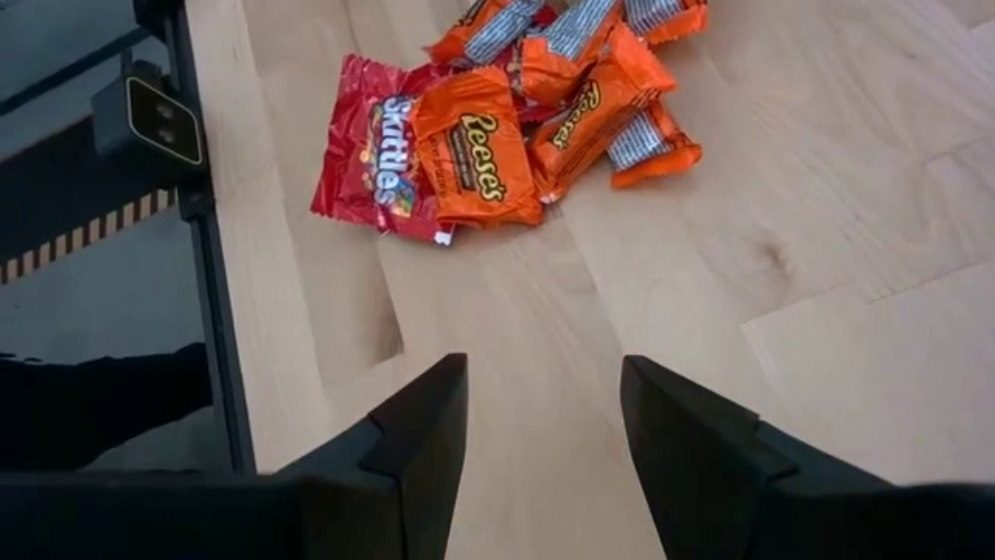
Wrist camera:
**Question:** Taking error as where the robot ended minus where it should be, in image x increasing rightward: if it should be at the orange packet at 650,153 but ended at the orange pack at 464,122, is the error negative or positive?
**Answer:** negative

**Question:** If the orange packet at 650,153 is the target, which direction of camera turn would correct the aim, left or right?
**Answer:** right

